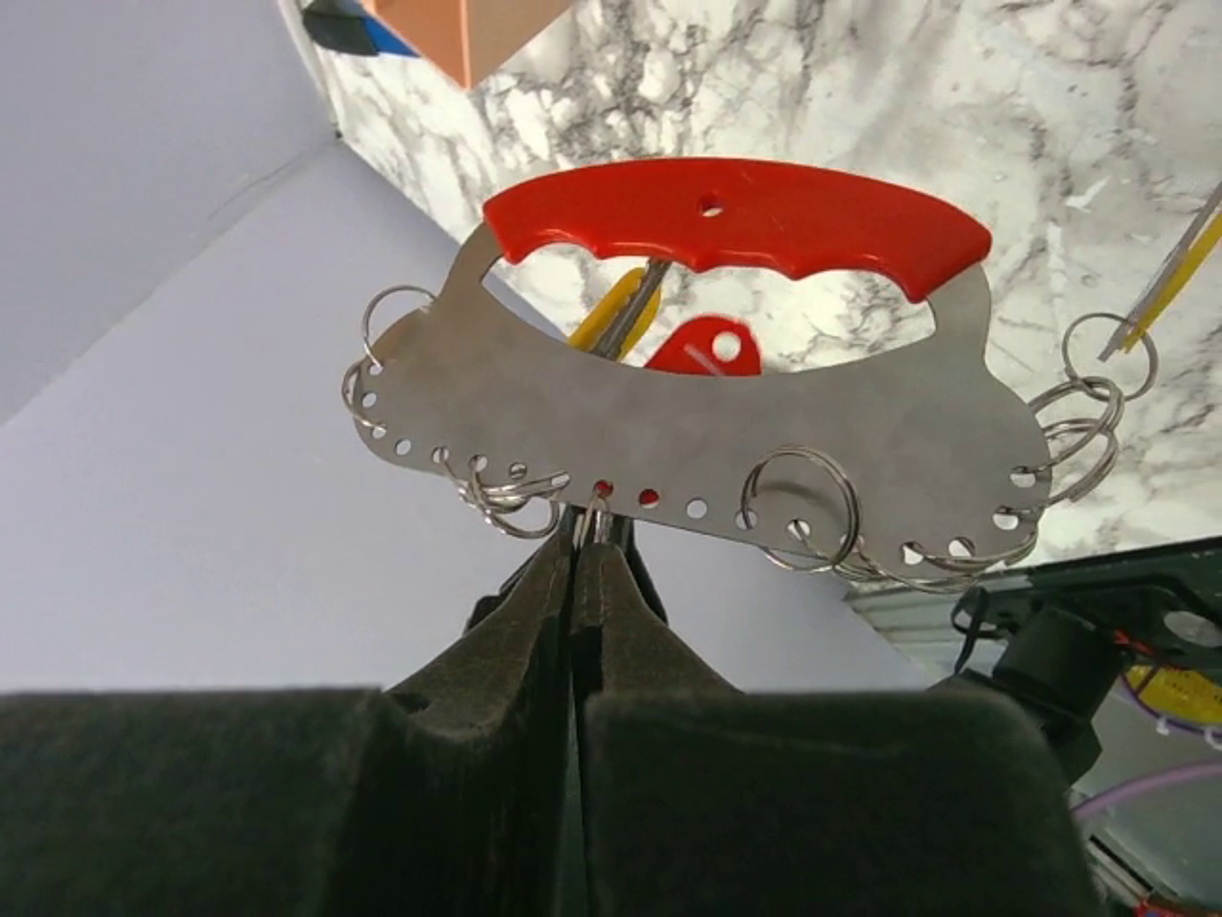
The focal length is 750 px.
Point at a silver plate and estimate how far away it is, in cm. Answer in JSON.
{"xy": [927, 434], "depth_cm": 14.0}
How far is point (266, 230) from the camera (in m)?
0.79
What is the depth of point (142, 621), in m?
0.69
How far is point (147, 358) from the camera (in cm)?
74.9
